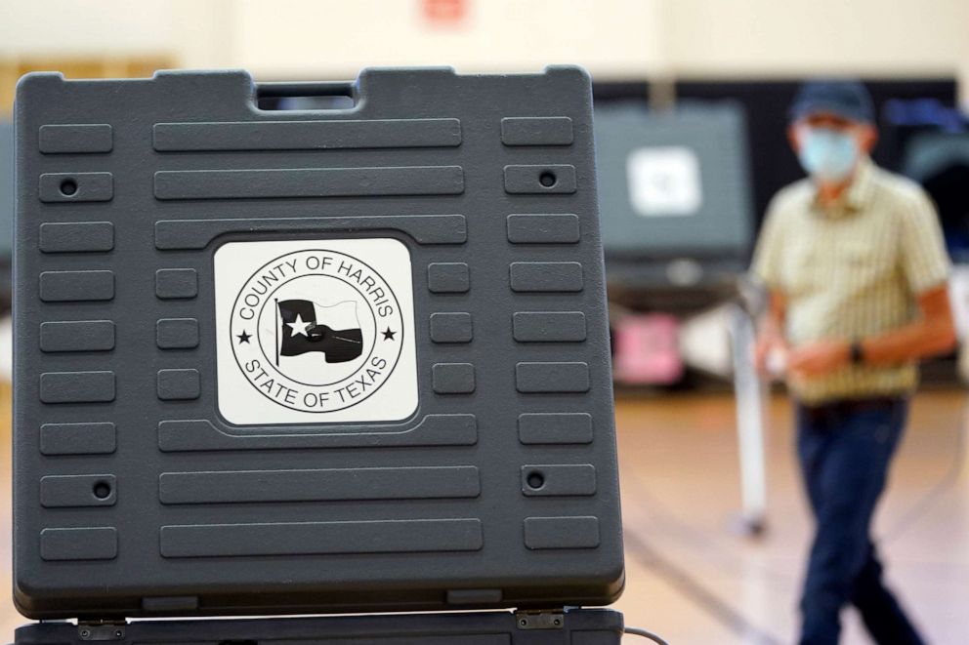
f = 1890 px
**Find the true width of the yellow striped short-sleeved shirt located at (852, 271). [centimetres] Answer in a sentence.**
The real-world width of the yellow striped short-sleeved shirt located at (852, 271) is close to 47.0cm.

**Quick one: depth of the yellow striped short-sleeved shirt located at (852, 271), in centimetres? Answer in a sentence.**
From where the picture was taken, the yellow striped short-sleeved shirt located at (852, 271) is about 374.7cm away.

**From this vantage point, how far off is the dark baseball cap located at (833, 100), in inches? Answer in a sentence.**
The z-distance from the camera to the dark baseball cap located at (833, 100) is 152.4in.

